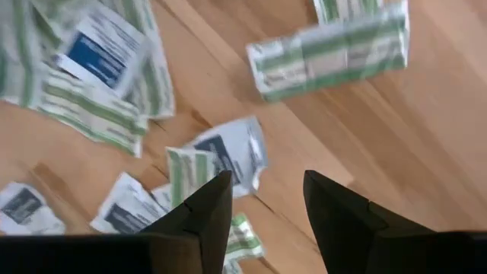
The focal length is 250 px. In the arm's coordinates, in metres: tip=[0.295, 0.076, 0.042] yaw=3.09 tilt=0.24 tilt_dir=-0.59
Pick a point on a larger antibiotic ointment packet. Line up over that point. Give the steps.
Larger antibiotic ointment packet: pixel (337, 52)
Where the gripper would land: (281, 147)
Error right in the image ~ 0.029 m
Error up in the image ~ 0.058 m
Image right, in the arm's axes = (cos(yaw), sin(yaw)) = (cos(3.09), sin(3.09)) = (-0.999, 0.052)
Image up, in the arm's axes = (-sin(yaw), cos(yaw)) = (-0.052, -0.999)
Move = error right * image right + error up * image up = 0.029 * (-0.999, 0.052) + 0.058 * (-0.052, -0.999) = (-0.032, -0.056) m
Goal = tip + move = (0.295, 0.076) + (-0.032, -0.056) = (0.263, 0.020) m
Distance to move = sqrt((-0.032)**2 + (-0.056)**2) = 0.064 m
Lined up before moving (within 0.02 m)? 0.064 >= 0.02, so no
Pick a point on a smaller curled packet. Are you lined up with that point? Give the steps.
Smaller curled packet: pixel (27, 217)
Where the gripper would land: (281, 147)
Error right in the image ~ -0.204 m
Error up in the image ~ -0.069 m
Image right, in the arm's axes = (cos(yaw), sin(yaw)) = (cos(3.09), sin(3.09)) = (-0.999, 0.052)
Image up, in the arm's axes = (-sin(yaw), cos(yaw)) = (-0.052, -0.999)
Move = error right * image right + error up * image up = -0.204 * (-0.999, 0.052) + (-0.069) * (-0.052, -0.999) = (0.207, 0.058) m
Goal = tip + move = (0.295, 0.076) + (0.207, 0.058) = (0.502, 0.134) m
Distance to move = sqrt(0.207**2 + 0.058**2) = 0.215 m
Lined up (within 0.02 m)? 0.215 >= 0.02, so no
